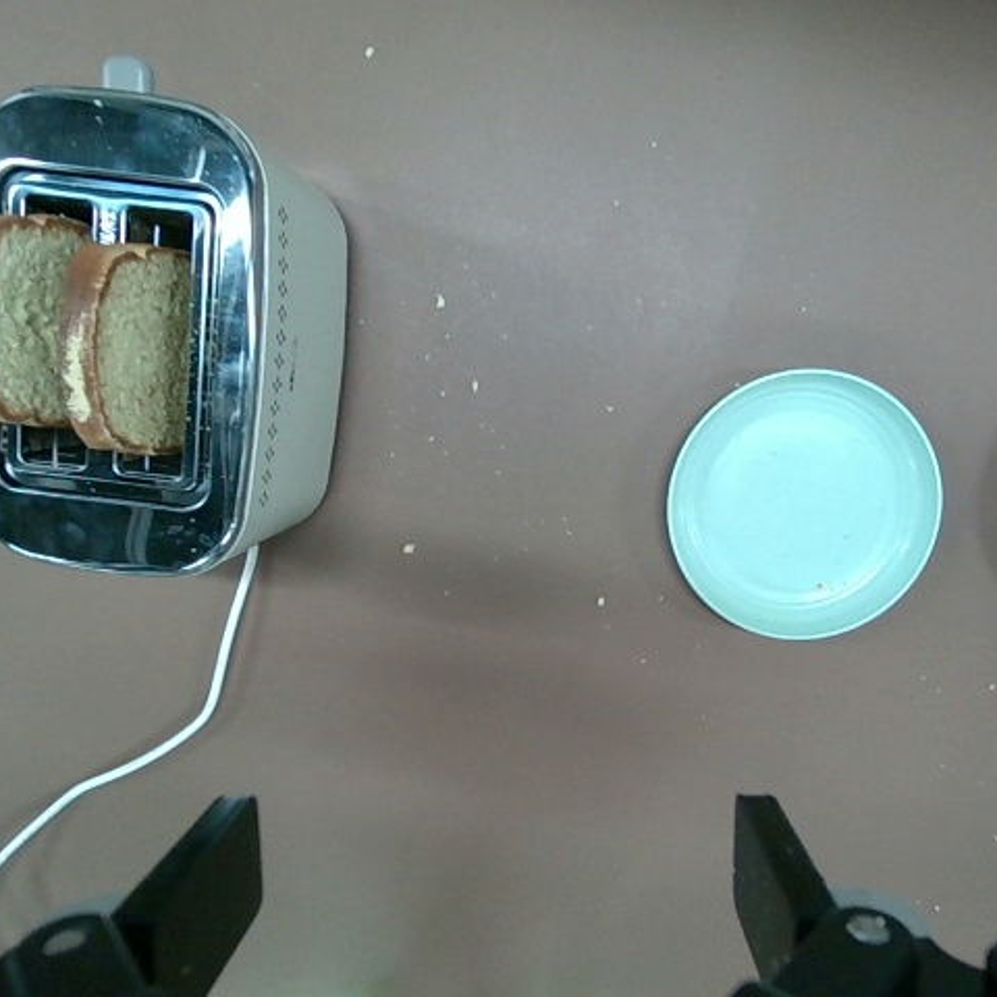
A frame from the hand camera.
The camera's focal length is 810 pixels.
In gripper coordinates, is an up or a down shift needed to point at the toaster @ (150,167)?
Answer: up
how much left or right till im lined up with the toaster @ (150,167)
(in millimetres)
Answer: left 189mm
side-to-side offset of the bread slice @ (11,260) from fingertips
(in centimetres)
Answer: left 24.7cm
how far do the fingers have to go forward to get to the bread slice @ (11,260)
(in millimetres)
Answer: roughly 230mm
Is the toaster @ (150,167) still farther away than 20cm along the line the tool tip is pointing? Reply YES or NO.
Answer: YES
